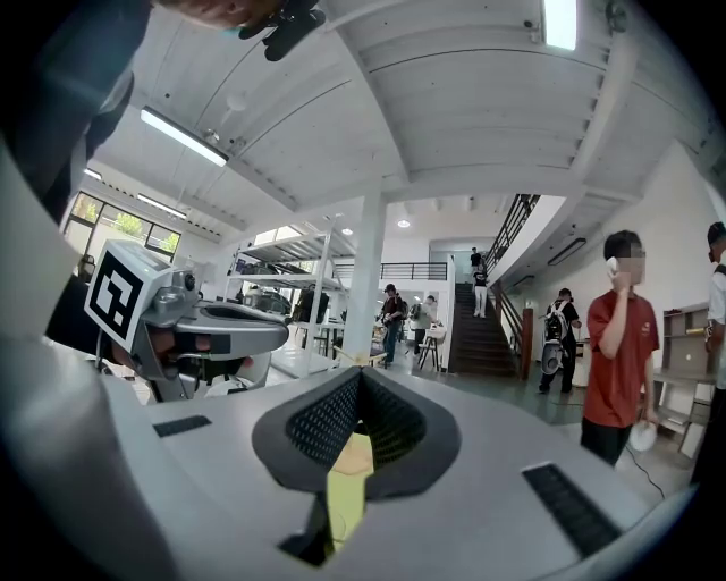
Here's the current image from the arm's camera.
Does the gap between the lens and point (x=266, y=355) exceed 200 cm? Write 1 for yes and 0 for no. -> 0
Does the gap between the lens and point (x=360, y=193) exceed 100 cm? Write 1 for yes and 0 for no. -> 1
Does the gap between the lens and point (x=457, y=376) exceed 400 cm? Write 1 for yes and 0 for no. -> 0
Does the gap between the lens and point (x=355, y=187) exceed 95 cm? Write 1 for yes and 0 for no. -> 1
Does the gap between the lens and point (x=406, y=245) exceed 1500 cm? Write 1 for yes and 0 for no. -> 0
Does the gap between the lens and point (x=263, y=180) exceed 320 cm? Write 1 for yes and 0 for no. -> 0
